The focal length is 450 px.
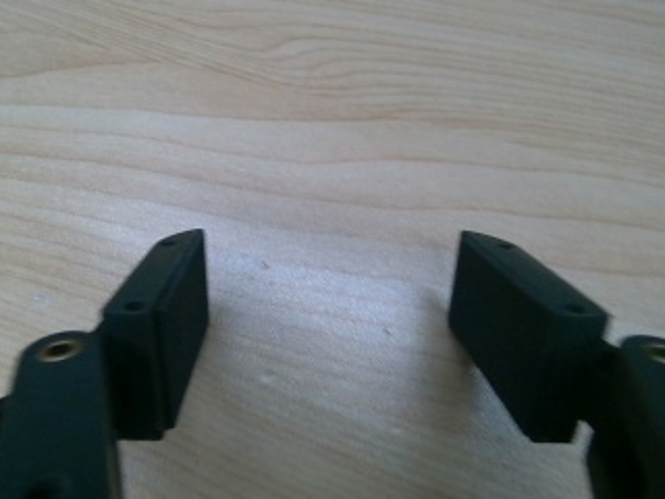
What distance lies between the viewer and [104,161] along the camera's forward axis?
0.411 ft

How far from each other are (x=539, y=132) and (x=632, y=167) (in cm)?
2.8

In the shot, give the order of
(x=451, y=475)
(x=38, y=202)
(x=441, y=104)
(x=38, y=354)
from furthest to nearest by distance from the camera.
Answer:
(x=441, y=104), (x=38, y=202), (x=451, y=475), (x=38, y=354)

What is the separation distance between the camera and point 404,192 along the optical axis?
0.129 m

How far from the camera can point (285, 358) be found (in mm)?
103

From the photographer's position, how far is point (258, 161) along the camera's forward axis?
130 millimetres

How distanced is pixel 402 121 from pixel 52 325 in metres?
0.113

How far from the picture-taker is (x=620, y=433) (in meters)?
0.064

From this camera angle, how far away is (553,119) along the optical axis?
14.8 centimetres

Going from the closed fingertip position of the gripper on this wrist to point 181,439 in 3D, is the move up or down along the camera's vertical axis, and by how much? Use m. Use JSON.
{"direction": "down", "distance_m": 0.034}

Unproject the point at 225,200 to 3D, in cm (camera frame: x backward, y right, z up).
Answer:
(-12.3, -3.0, 1.3)

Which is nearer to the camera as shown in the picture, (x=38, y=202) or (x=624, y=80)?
(x=38, y=202)

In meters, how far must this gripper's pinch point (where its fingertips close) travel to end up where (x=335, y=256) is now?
0.007

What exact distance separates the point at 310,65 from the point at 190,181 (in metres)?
0.060

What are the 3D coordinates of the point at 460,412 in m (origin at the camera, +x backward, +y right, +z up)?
(-0.102, 0.028, -0.036)

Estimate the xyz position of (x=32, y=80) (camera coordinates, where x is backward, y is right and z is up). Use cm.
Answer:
(-13.8, -9.8, 5.5)

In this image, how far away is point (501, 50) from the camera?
0.162 metres

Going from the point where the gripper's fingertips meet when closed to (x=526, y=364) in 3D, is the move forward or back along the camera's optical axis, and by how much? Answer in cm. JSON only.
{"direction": "back", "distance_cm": 3.8}

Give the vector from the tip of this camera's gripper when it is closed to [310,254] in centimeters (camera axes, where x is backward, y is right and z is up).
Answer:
(-0.4, -0.4, 0.5)

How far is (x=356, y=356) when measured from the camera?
10.5cm

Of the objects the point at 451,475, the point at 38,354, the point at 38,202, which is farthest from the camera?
the point at 38,202

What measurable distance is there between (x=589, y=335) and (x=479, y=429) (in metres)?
0.041

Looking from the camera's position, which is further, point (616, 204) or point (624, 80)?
point (624, 80)

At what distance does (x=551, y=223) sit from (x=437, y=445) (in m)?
0.069

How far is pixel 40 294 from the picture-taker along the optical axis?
105mm

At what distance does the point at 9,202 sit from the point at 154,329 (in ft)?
0.279

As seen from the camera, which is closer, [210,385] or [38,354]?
[38,354]
